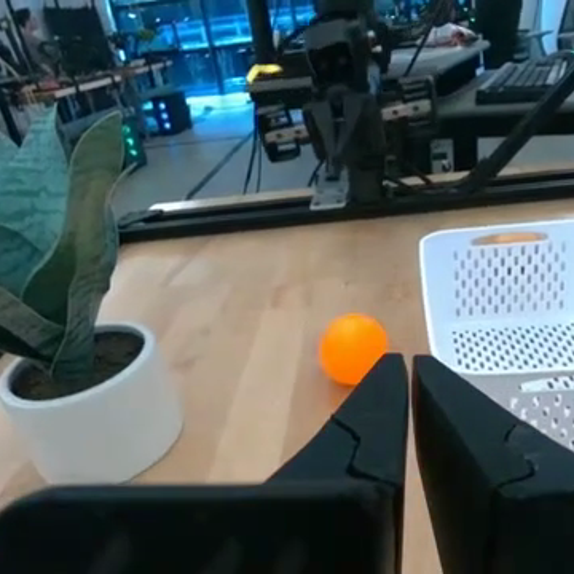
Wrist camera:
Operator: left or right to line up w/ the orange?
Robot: Going by the photo, left.
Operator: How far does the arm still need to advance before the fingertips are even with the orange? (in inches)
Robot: Approximately 9.8 inches.
